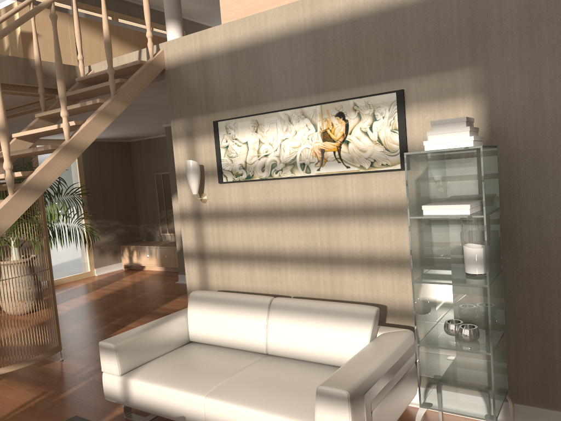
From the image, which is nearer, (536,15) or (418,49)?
(536,15)

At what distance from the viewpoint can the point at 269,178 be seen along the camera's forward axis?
356 centimetres

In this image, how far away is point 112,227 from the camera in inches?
352

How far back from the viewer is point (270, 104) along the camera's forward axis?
351 cm

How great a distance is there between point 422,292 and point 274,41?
2012 millimetres

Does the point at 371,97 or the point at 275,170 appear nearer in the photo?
the point at 371,97

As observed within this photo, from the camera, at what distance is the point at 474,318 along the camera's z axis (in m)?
2.61

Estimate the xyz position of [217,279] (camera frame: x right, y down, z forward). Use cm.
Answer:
(-52, 56, 398)

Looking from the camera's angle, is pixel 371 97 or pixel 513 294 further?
pixel 371 97

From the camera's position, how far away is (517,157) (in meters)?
2.66

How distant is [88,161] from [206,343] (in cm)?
616

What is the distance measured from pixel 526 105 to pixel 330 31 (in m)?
1.30

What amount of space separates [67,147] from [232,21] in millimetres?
1493

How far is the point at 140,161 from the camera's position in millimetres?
9235

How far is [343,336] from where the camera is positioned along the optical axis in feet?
9.27

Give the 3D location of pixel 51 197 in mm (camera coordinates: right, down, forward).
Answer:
(-2981, -167, 6318)

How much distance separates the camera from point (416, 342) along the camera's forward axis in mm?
2433

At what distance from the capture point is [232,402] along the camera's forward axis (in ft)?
8.35

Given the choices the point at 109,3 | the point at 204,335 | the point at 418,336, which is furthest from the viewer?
the point at 109,3

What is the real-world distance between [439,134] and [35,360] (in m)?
3.79

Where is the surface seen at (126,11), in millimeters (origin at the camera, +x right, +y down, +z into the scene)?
(-2962, -3815, 9332)

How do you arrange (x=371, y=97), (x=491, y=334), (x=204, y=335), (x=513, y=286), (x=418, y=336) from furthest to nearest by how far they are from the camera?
(x=204, y=335) → (x=371, y=97) → (x=513, y=286) → (x=418, y=336) → (x=491, y=334)

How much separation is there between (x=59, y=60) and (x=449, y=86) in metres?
2.52
